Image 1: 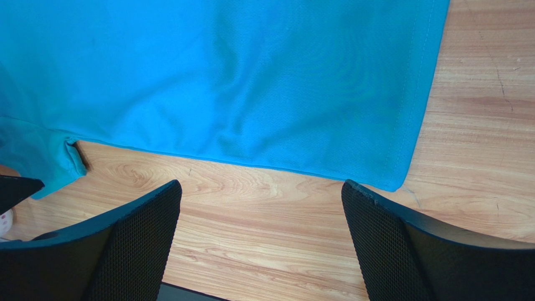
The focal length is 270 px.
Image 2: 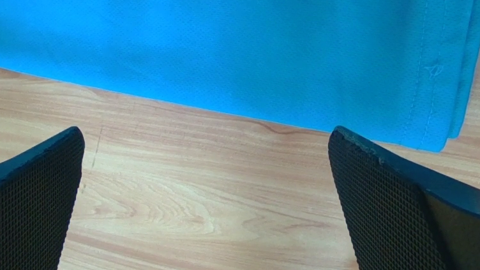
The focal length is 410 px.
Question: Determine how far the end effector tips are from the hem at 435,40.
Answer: about 11.6 cm

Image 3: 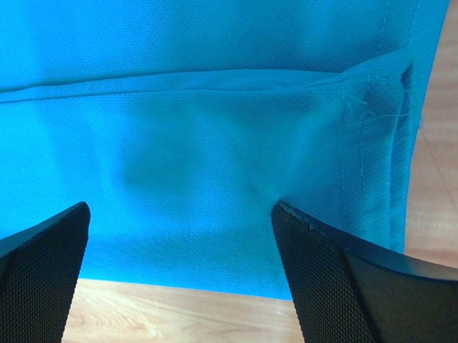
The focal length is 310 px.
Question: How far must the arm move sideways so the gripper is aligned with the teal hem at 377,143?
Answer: right: 8.0 cm

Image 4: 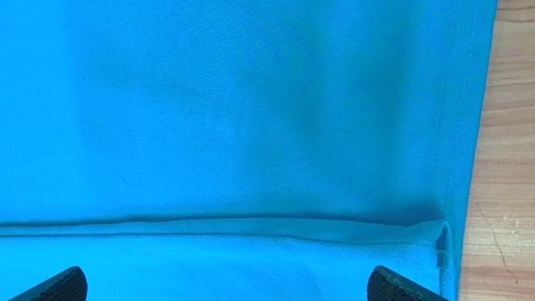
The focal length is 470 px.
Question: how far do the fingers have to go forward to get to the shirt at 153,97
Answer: about 10.7 cm

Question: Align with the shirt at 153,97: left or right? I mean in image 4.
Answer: left

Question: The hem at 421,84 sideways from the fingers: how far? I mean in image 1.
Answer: right: 11.1 cm

